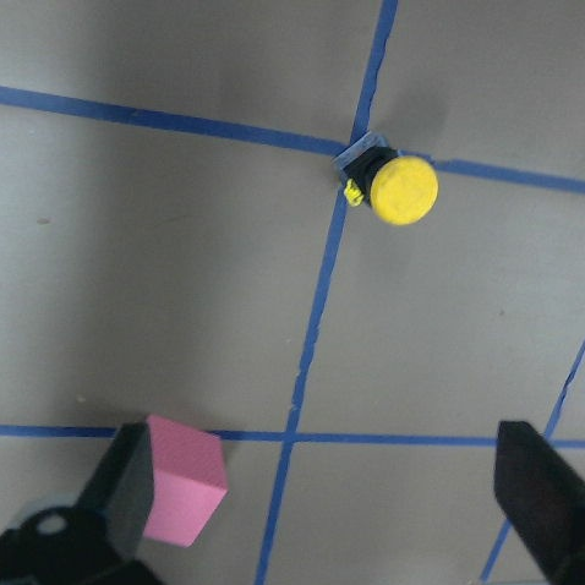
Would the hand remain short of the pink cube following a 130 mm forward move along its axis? Yes.
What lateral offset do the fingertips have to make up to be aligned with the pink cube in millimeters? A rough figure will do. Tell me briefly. Something like 78 mm left.
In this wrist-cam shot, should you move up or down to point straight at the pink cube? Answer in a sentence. Shift down, then it points at the pink cube.
